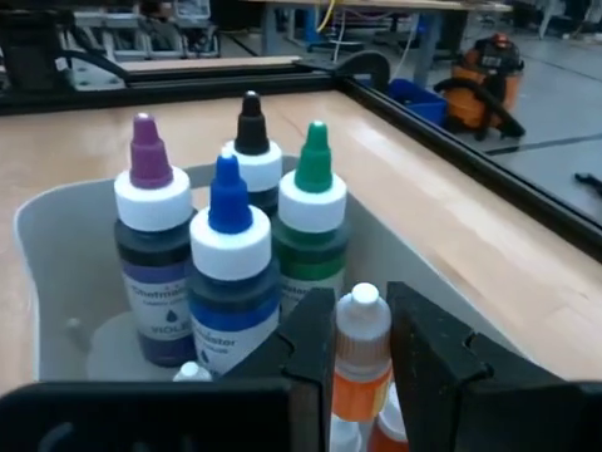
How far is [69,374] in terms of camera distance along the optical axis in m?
0.170

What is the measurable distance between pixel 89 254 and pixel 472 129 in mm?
2833

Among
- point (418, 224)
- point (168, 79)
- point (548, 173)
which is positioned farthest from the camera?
point (548, 173)

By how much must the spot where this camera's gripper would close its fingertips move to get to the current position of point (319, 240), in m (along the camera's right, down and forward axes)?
(-0.009, -0.013, 0.051)

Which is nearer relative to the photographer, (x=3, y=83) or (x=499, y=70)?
(x=3, y=83)

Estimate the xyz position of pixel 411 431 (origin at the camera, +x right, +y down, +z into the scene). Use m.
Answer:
(0.023, 0.042, 0.081)

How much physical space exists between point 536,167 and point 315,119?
235.4cm

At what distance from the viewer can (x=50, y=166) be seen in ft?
1.161

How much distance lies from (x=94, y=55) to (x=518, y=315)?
492 millimetres

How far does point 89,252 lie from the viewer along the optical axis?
0.624ft

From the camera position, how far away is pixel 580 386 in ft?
0.115

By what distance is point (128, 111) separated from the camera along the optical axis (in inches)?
18.19

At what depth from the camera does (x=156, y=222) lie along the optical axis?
0.497ft

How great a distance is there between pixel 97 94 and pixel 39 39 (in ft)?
0.226

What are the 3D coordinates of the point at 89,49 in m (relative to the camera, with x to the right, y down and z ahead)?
(-0.239, -0.200, 0.468)

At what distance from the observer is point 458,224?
32.2cm

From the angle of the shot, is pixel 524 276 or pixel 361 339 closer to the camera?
pixel 361 339

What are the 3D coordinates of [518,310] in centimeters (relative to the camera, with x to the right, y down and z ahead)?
(13.7, 5.3, 24.7)

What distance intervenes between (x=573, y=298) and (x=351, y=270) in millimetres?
171

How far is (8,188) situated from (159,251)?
0.792 feet

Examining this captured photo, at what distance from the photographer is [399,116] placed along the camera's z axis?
47.9 centimetres

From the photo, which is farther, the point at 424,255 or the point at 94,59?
the point at 94,59

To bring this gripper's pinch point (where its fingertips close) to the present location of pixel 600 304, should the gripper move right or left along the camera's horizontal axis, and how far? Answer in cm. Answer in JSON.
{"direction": "right", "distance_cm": 18.2}

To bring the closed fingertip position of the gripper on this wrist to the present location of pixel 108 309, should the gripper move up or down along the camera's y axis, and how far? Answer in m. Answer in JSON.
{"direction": "down", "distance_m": 0.024}

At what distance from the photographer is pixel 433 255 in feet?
0.945

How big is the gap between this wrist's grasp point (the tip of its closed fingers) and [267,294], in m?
0.047

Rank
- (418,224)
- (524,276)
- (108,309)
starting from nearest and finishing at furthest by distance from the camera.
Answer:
(108,309) → (524,276) → (418,224)
